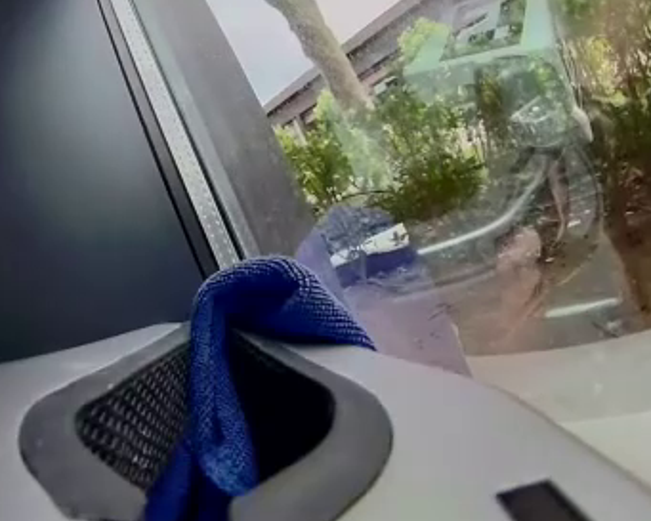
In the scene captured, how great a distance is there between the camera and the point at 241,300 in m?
0.095

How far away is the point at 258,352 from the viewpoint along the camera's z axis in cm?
9.2

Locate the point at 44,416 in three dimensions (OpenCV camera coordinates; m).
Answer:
(-0.049, 0.036, 0.038)

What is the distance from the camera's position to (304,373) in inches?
3.20

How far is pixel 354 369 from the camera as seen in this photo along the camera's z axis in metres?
0.084

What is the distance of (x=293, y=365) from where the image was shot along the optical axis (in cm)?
8.4

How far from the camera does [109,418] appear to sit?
0.054 m

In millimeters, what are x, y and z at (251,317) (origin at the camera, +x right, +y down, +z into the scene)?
(-25, 20, 100)

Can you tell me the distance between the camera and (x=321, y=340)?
0.099 metres

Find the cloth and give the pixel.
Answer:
(226, 390)

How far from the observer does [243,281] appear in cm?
9.1
